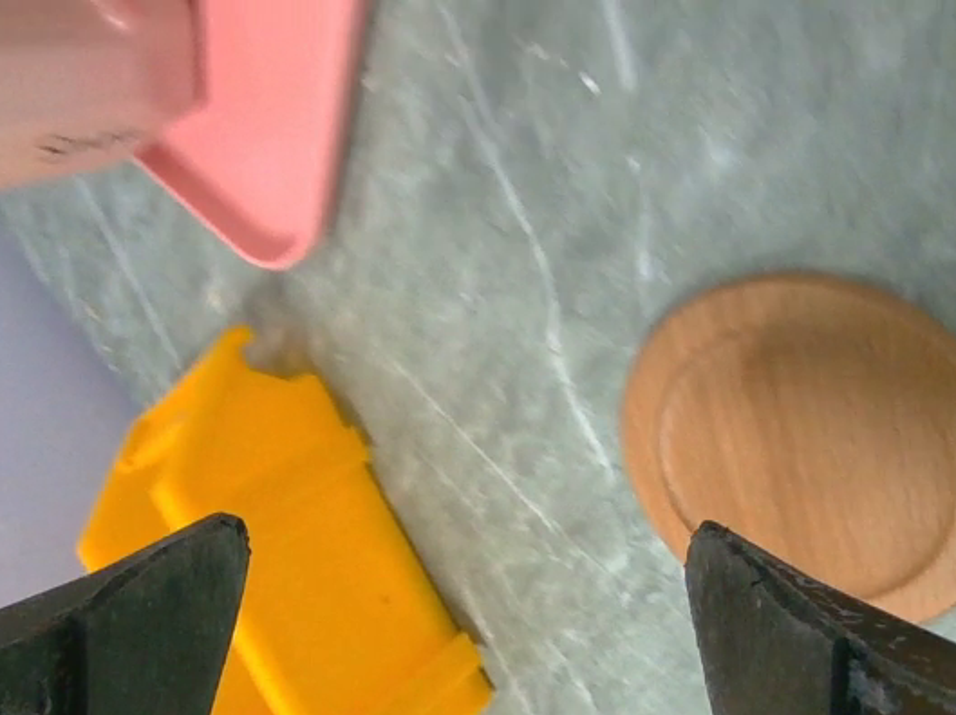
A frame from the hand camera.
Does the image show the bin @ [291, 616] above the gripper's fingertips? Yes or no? No
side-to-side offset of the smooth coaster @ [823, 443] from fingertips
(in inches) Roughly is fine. Right: 3 in
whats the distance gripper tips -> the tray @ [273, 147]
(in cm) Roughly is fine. Around 17 cm
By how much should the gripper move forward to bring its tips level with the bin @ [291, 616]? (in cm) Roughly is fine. Around 4 cm
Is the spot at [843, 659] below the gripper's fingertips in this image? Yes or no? Yes
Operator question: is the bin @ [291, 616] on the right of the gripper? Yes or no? No
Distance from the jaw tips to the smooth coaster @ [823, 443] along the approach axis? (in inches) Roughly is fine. Around 1 in
